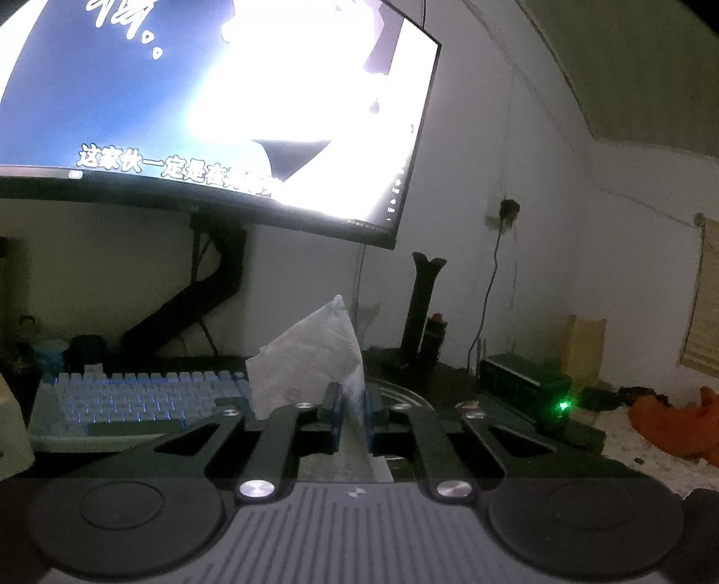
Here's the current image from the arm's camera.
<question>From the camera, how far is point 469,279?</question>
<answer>42.1 inches</answer>
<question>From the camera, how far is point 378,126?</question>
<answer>15.5 inches</answer>
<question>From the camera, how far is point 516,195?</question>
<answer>45.7 inches</answer>
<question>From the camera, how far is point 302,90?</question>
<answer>12.3 inches</answer>
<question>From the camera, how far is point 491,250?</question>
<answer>43.9 inches</answer>
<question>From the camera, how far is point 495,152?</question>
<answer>39.9 inches</answer>
